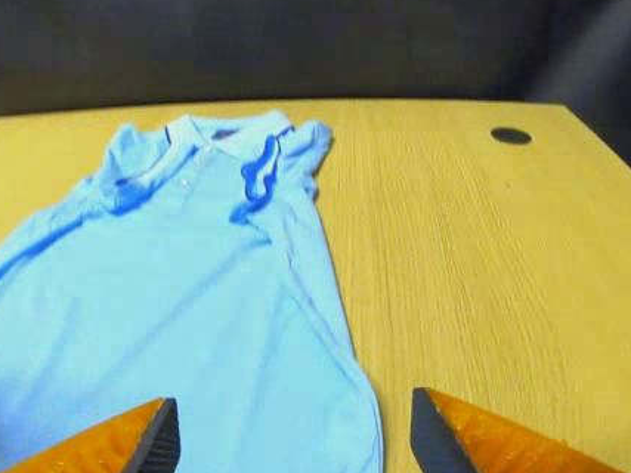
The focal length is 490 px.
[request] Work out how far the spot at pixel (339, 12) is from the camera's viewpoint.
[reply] Approx. 60.6 cm
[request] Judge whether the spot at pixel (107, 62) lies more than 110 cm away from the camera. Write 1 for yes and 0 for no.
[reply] 0
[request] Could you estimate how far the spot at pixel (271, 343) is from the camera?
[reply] Approx. 30.1 cm
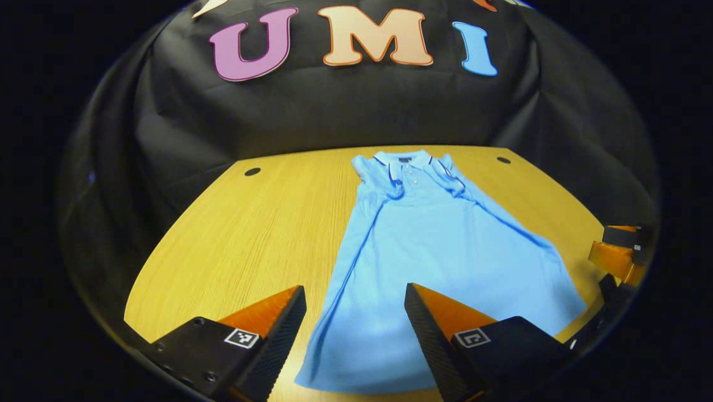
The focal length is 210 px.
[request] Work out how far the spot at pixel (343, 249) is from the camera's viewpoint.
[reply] Approx. 28.0 cm
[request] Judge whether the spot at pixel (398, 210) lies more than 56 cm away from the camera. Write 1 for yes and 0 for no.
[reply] 0
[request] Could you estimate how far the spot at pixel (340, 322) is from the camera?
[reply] Approx. 19.0 cm
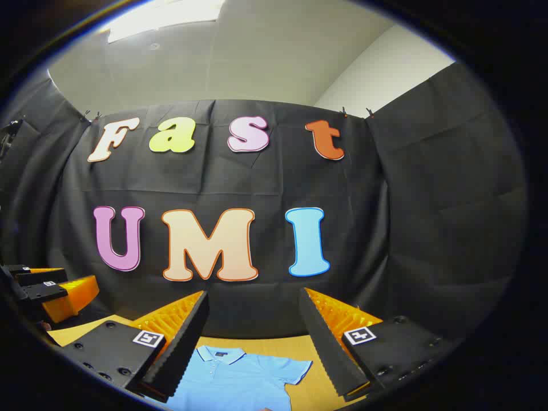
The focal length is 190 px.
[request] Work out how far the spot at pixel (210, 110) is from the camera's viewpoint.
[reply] Approx. 83.0 cm
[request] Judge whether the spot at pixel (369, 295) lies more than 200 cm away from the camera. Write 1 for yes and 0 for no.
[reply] 0
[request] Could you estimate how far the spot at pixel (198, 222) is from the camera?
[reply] Approx. 63.2 cm
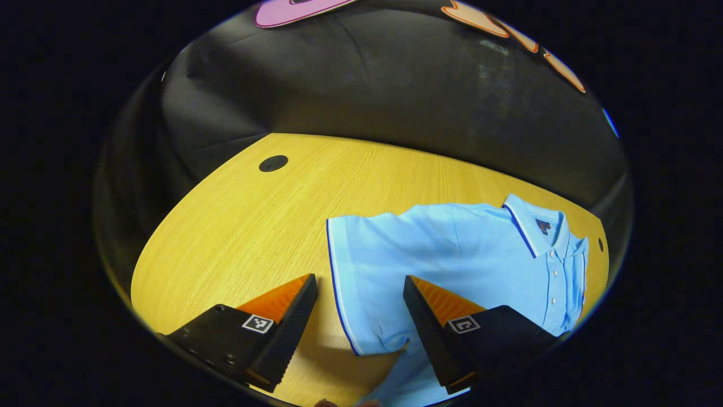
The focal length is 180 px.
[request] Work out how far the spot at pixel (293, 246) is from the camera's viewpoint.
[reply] Approx. 16.0 cm
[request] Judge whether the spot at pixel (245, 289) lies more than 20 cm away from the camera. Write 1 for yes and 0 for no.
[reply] 0
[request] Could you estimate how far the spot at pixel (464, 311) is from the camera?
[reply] Approx. 7.9 cm
